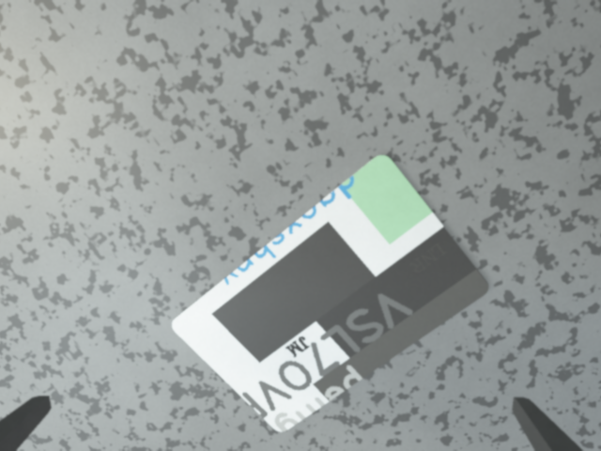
**Question:** what depth is the card at pixel (332, 297) at
**Answer:** around 0.136 m

**Question:** How far off is the surface at (121, 18) from whoever took this picture?
**Answer:** around 0.119 m

**Question:** Estimate how far from the lens the surface at (439, 13) is.
**Answer:** around 0.112 m

**Question:** I want to know how far the surface at (414, 103) is from the camera.
**Answer:** around 0.119 m

